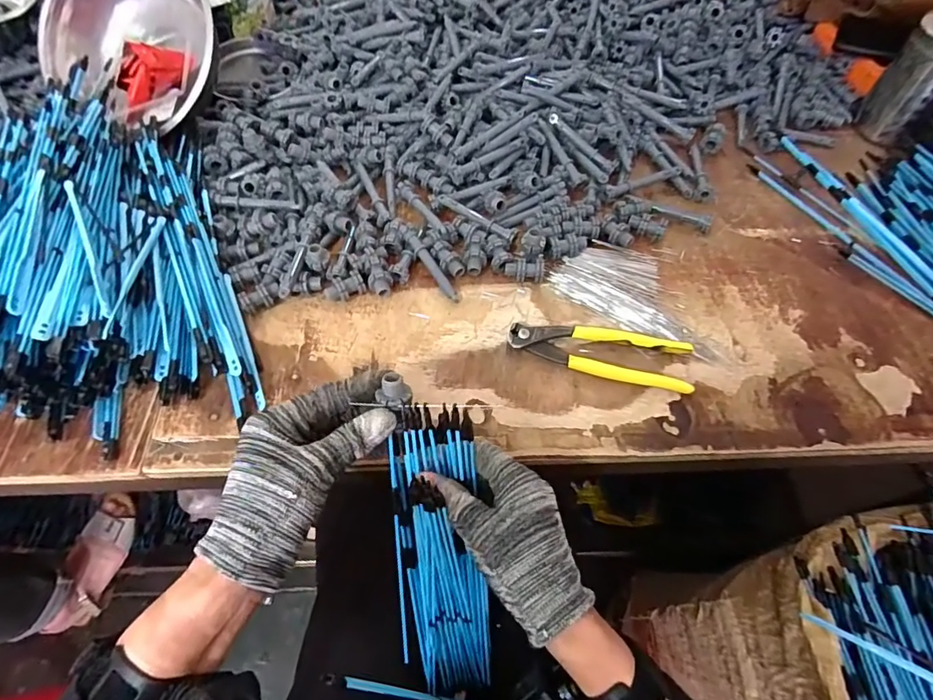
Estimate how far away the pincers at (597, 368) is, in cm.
45.4
